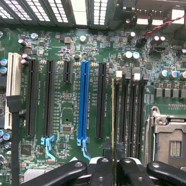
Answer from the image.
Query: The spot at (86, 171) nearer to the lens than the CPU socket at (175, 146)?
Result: Yes
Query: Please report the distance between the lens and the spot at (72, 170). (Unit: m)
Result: About 0.095m.
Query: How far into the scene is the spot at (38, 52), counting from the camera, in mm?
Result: Close to 199mm.
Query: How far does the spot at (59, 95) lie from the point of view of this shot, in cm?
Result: The depth is 19.8cm.
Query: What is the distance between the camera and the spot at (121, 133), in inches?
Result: Maybe 7.6in.
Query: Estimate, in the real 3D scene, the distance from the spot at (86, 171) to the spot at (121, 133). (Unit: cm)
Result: Around 10.3cm, point to point.
